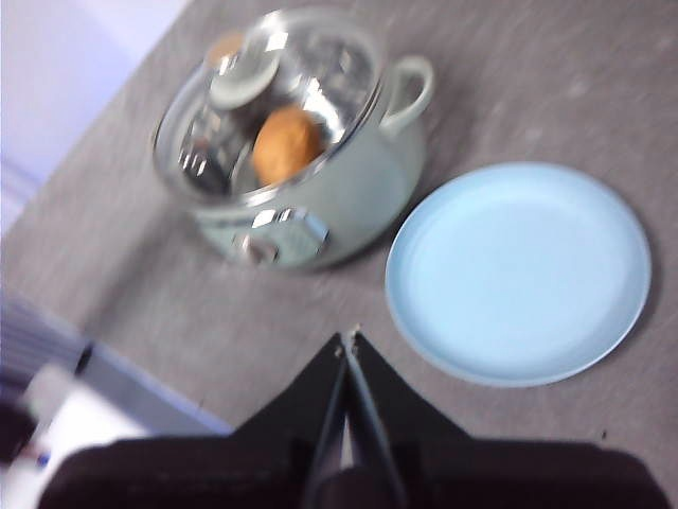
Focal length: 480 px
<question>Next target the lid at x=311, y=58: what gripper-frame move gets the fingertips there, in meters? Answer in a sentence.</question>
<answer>The lid at x=311, y=58 is 0.035 metres left, 0.080 metres up and 0.411 metres forward.</answer>
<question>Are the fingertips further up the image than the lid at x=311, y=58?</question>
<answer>No.</answer>
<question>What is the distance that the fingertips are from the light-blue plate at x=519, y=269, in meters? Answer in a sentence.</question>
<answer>It measures 0.304 metres.</answer>
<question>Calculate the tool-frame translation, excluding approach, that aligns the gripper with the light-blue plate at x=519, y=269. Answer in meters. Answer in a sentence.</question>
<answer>Aligning the claw with the light-blue plate at x=519, y=269 in the end effector's frame takes 0.145 metres right and 0.086 metres down.</answer>
